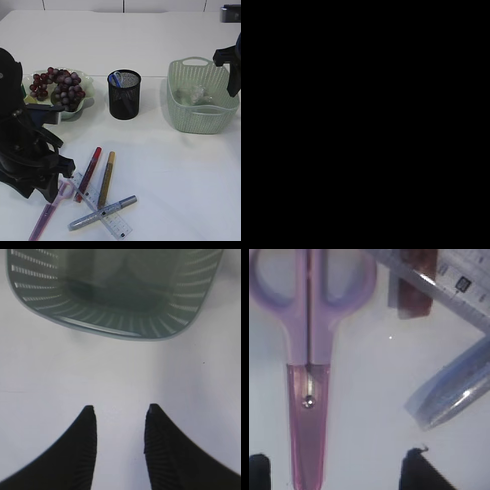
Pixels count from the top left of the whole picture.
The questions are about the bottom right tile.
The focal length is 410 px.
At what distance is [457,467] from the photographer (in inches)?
8.39

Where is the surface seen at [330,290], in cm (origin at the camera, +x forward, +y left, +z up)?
(16.6, 1.6, 3.2)

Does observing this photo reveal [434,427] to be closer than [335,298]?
No

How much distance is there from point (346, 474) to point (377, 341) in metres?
0.069

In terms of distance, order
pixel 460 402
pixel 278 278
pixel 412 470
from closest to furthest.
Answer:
pixel 412 470
pixel 278 278
pixel 460 402

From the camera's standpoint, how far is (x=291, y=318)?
0.166 meters

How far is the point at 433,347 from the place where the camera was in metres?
0.186

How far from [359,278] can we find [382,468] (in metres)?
0.094

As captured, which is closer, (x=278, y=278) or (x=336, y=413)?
(x=278, y=278)

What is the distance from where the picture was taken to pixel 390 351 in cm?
18.2

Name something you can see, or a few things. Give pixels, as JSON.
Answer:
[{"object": "clear ruler", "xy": [463, 278]}]

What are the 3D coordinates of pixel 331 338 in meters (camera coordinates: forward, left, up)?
(0.172, 0.016, 0.013)

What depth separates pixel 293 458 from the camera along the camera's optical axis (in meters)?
0.191

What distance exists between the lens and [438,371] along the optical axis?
0.190 meters

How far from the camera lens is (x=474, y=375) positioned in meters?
0.186

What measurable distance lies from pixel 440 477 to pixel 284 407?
0.313ft

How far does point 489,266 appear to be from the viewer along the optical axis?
0.543 ft

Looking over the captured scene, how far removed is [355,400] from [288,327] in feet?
0.151
